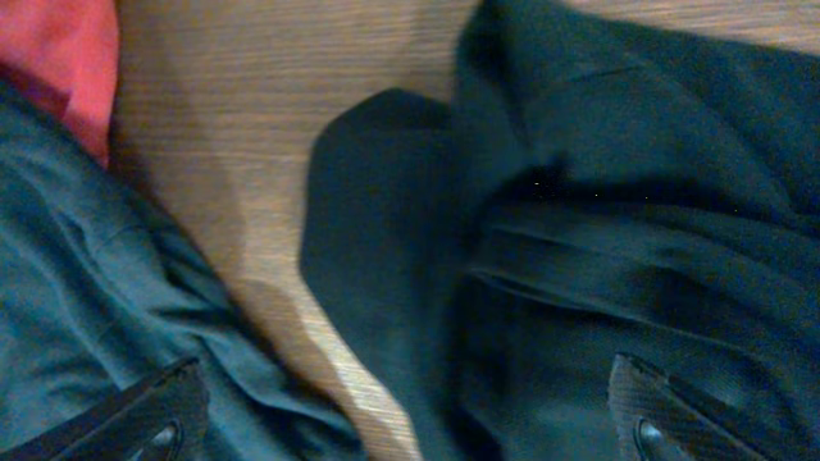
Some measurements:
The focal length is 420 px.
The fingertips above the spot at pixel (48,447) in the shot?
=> Yes
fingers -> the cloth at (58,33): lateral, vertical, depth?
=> Left: 176 millimeters, up: 70 millimeters, forward: 158 millimeters
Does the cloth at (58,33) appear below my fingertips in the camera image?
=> No
